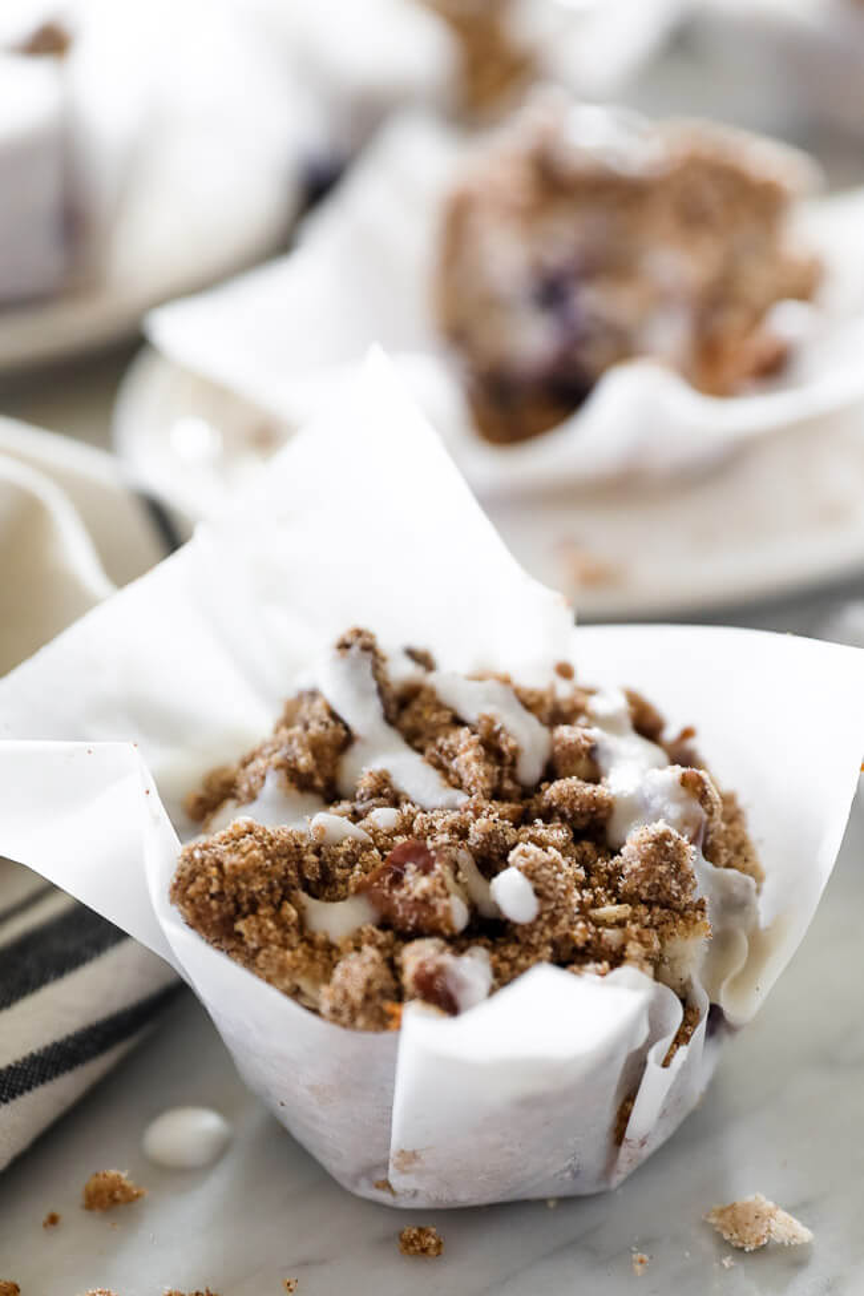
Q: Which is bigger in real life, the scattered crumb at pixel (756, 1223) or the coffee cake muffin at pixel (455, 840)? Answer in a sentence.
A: Of the scattered crumb at pixel (756, 1223) and the coffee cake muffin at pixel (455, 840), the bigger one in real life is the coffee cake muffin.
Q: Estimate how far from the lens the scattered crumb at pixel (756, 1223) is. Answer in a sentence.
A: The distance between the lens and the scattered crumb at pixel (756, 1223) is 28.2 centimetres.
